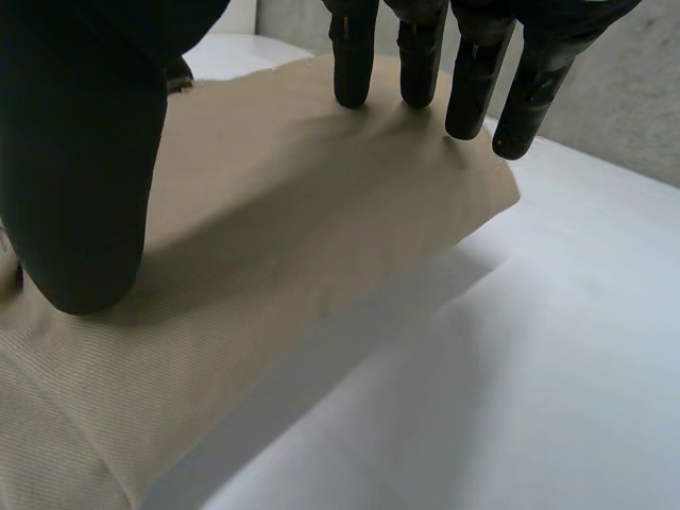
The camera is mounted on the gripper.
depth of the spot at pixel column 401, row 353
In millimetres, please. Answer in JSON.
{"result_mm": 183}
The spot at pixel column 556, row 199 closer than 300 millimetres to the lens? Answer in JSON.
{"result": false}
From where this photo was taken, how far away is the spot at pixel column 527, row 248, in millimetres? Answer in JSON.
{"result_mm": 288}
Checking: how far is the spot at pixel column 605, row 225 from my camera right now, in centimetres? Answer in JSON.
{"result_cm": 34.7}
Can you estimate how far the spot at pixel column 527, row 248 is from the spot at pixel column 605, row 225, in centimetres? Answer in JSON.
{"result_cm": 11.2}
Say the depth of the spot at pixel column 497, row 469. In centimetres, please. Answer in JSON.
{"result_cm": 14.7}
